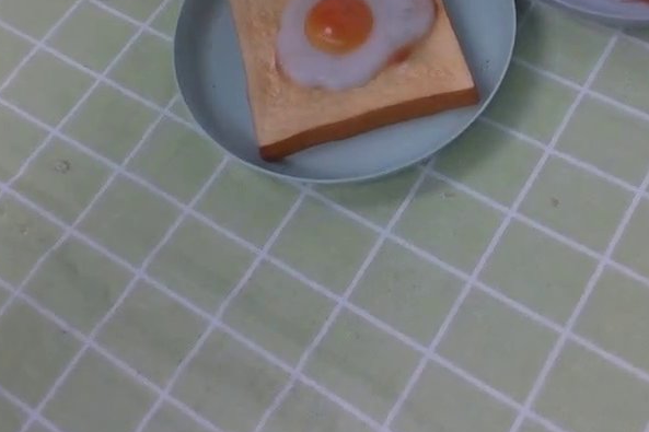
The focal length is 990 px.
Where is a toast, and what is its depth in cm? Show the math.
Position in the image: (303, 117)
Edge pixels: (244, 69), (445, 13)
Span in the image = sqrt((445 - 244)^2 + (69 - 13)^2) = 209 px
Physical span: about 11.3 cm
Depth = focal length * physical span / span in the image = 990 * 11.3 / 209 = 53.5 cm
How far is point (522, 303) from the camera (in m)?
0.47
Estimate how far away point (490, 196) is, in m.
0.50
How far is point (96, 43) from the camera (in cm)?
59.7
